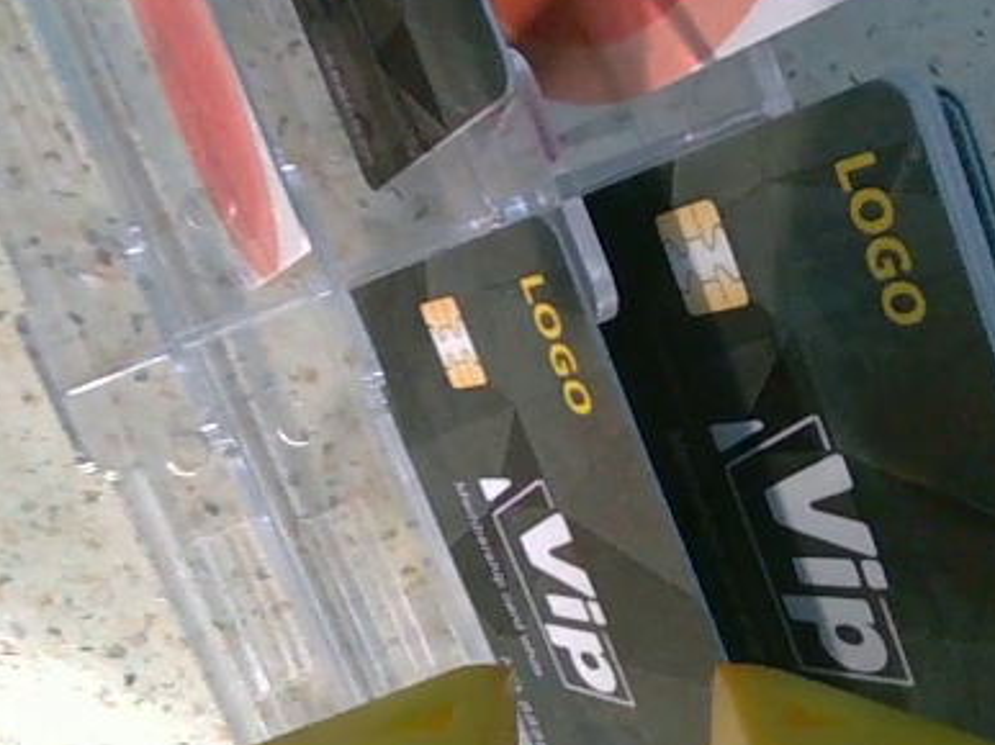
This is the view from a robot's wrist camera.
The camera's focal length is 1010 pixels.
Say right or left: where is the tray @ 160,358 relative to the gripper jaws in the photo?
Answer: left
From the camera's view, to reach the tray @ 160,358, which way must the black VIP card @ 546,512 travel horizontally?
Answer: left
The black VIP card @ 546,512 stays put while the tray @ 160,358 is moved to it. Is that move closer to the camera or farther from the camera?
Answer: closer
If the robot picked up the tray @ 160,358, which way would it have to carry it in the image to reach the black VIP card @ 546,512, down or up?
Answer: down
